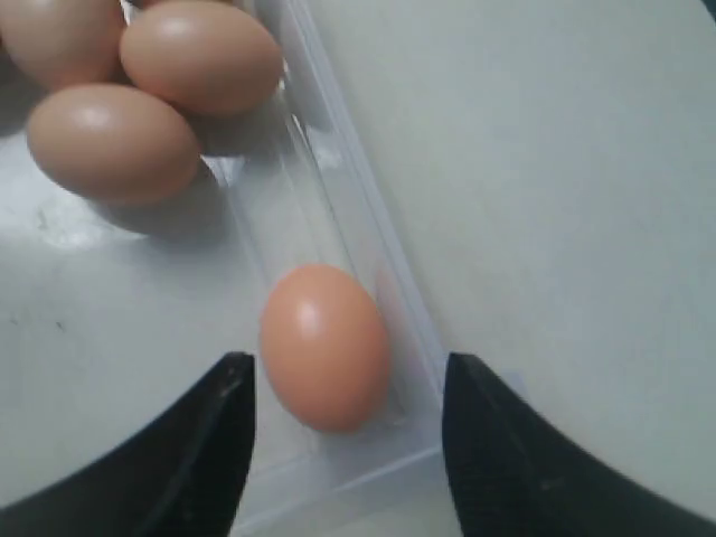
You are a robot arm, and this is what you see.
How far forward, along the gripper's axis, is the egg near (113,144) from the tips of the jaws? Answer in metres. 0.077
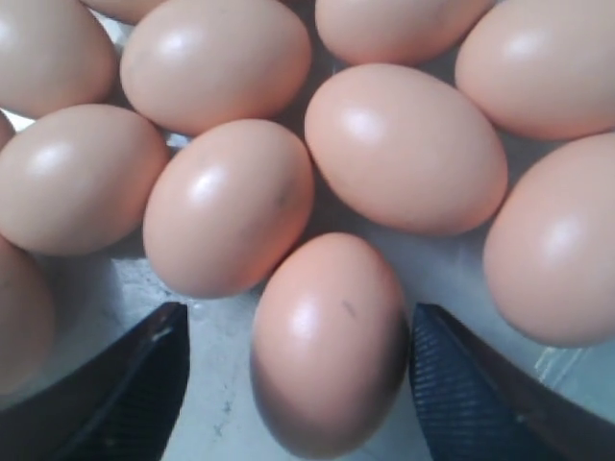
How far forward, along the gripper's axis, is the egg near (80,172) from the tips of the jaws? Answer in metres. 0.018
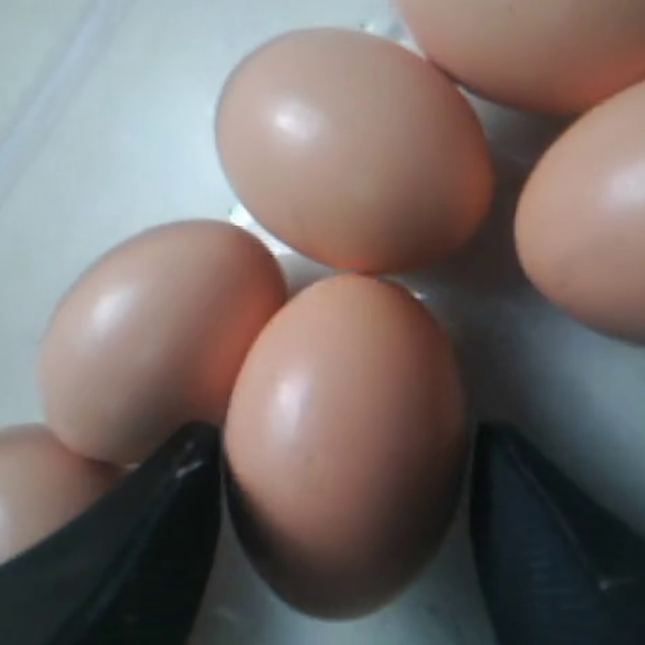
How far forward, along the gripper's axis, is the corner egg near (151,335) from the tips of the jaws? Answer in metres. 0.007
